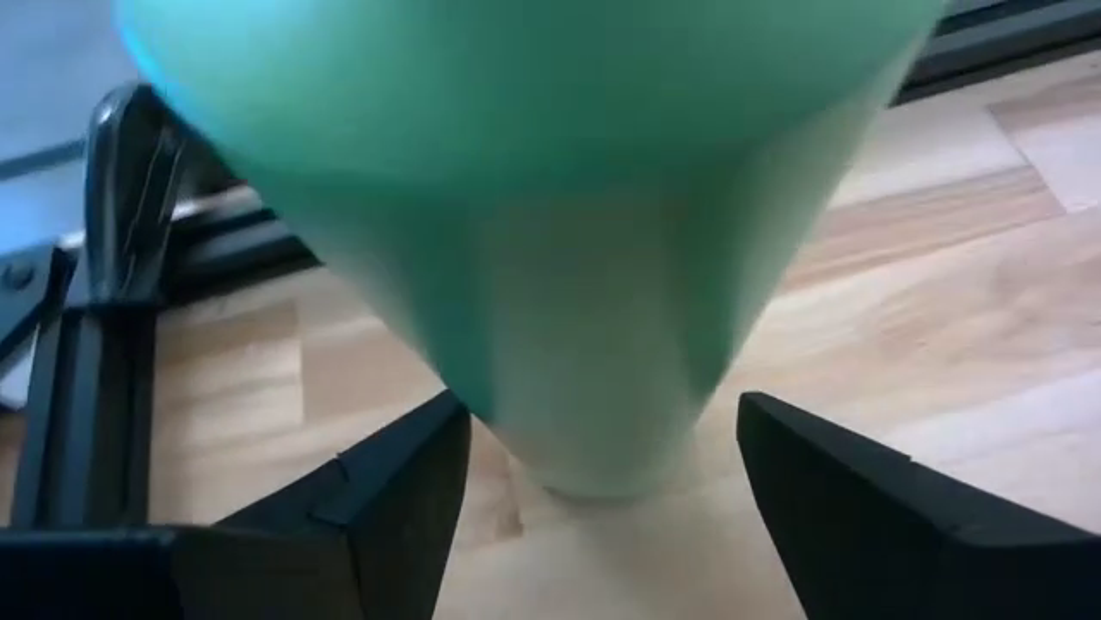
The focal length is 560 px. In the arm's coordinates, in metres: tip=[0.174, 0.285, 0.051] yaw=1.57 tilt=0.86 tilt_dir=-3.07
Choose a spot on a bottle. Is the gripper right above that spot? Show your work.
Bottle: at (568, 224)
Spot straight below the gripper: (607, 412)
Offset right in the picture ≈ -0.003 m
Offset up in the picture ≈ -0.013 m (as if seen from straight overhead; perspective puts the point's pixel above the landing spot)
Picture right, in the arm's axes = (cos(yaw), sin(yaw)) = (cos(1.57), sin(1.57)) = (0.001, 1.000)
Picture up, in the arm's axes = (-sin(yaw), cos(yaw)) = (-1.000, 0.001)
Move = offset right × picture right + offset up × picture up = -0.003 × (0.001, 1.000) + (-0.013) × (-1.000, 0.001) = (0.013, -0.003) m
Goal = tip + move = (0.174, 0.285) + (0.013, -0.003) = (0.187, 0.282) m
Length of the move = √(0.013² + (-0.003)²) = 0.013 m
Lined up (within 0.02 m)? 0.013 < 0.02, so yes
